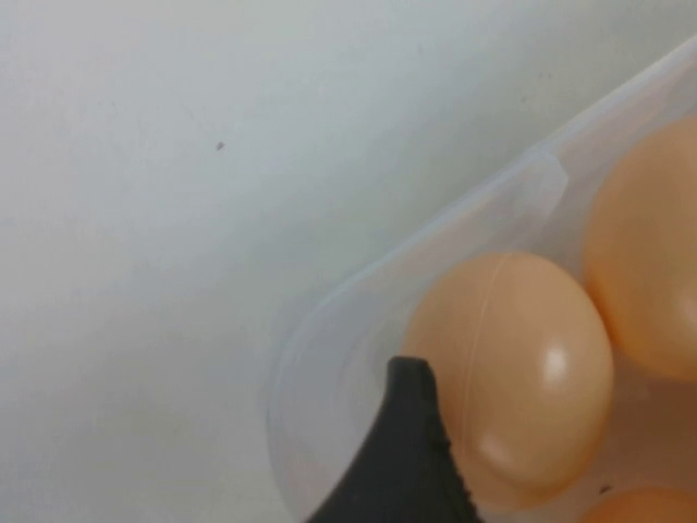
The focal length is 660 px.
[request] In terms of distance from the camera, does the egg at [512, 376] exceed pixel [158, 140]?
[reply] No.
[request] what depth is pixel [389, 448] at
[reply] 8.0 centimetres.
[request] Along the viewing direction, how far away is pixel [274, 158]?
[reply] 20.2 centimetres.
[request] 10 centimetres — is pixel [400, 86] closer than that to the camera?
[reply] No.
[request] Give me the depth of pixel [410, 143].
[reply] 19.4 centimetres.
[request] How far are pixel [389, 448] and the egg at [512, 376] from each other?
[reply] 5.6 centimetres.
